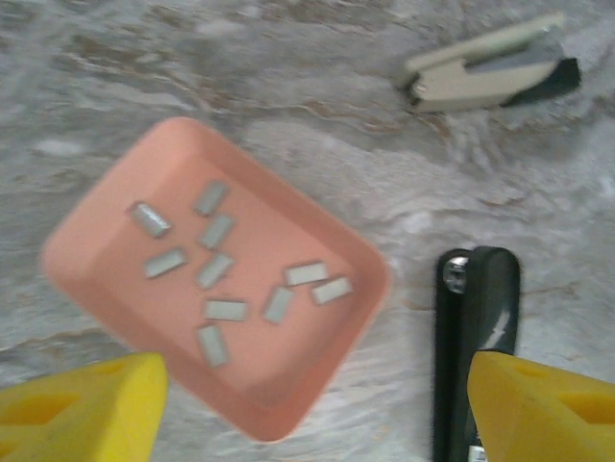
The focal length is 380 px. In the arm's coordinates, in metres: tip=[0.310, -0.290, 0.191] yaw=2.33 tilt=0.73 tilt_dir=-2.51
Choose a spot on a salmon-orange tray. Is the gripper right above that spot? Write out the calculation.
Salmon-orange tray: at (96, 240)
Going straight down, the gripper lands at: (290, 352)
Error right in the image ~ -0.132 m
Error up in the image ~ 0.072 m
Image right, in the arm's axes = (cos(yaw), sin(yaw)) = (cos(2.33), sin(2.33)) = (-0.688, 0.725)
Image up, in the arm's axes = (-sin(yaw), cos(yaw)) = (-0.725, -0.688)
Move = error right * image right + error up * image up = -0.132 * (-0.688, 0.725) + 0.072 * (-0.725, -0.688) = (0.039, -0.145) m
Goal = tip + move = (0.310, -0.290) + (0.039, -0.145) = (0.349, -0.435) m
Distance to move = sqrt(0.039**2 + (-0.145)**2) = 0.150 m
Lined up (within 0.02 m)? 0.150 >= 0.02, so no
